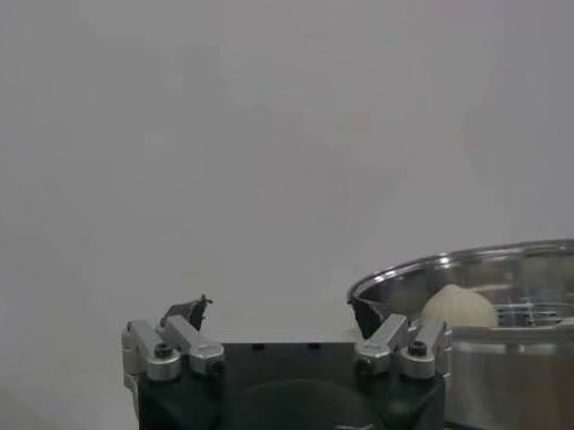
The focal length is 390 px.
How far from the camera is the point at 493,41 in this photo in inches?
24.58

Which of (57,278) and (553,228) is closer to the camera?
(57,278)

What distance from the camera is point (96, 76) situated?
0.572m

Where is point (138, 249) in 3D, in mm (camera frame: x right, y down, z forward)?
(-241, 56, 605)

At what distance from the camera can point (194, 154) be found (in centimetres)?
60.0

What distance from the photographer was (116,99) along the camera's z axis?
57.9 centimetres

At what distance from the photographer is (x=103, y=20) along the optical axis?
564 millimetres

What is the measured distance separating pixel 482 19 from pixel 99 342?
80.1 centimetres

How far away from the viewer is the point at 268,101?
0.603m

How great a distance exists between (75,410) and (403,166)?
68.0 centimetres

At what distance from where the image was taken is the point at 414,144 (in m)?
0.633

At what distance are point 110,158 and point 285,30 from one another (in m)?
0.337

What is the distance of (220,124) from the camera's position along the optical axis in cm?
60.0

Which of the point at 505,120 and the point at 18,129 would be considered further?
the point at 505,120

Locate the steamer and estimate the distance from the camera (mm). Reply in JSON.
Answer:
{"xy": [538, 349], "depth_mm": 232}

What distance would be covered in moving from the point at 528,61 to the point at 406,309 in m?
0.460

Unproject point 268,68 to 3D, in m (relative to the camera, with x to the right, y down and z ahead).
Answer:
(-0.030, -0.228, 0.598)
